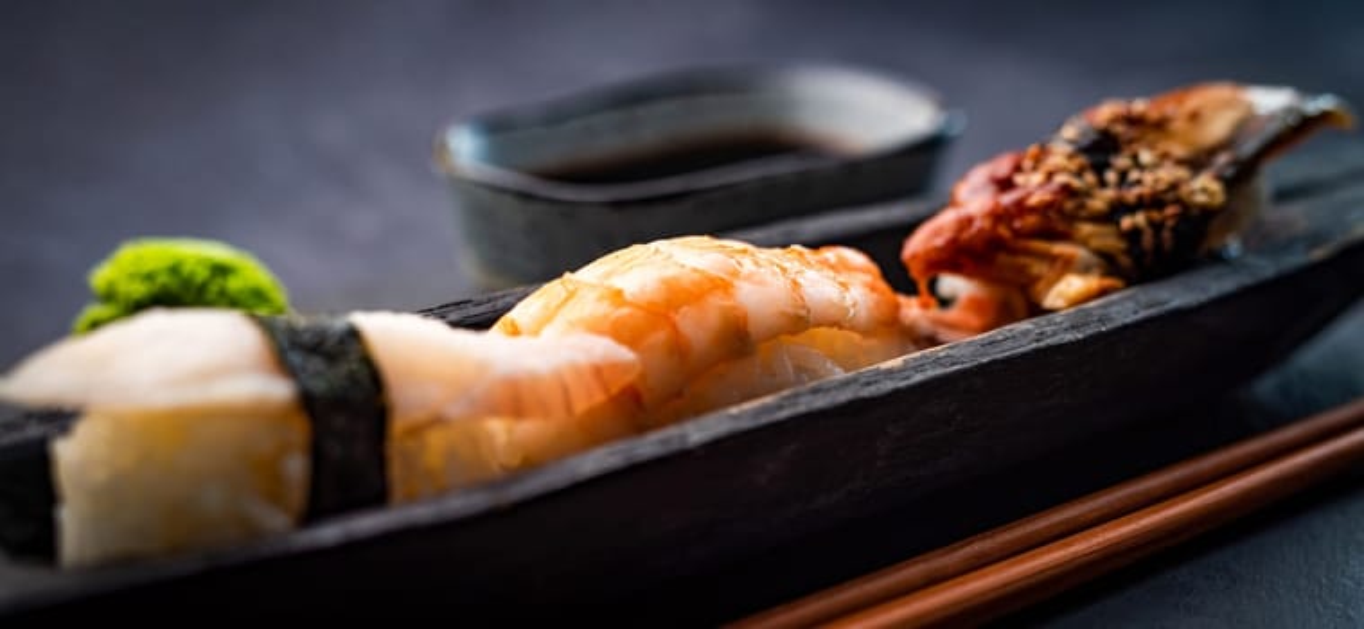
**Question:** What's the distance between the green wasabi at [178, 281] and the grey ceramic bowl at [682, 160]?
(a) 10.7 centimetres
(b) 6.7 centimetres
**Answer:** (a)

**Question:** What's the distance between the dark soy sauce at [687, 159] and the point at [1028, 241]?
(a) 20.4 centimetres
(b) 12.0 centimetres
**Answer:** (b)

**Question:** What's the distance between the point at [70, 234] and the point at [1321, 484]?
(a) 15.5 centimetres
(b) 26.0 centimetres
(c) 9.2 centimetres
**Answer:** (b)

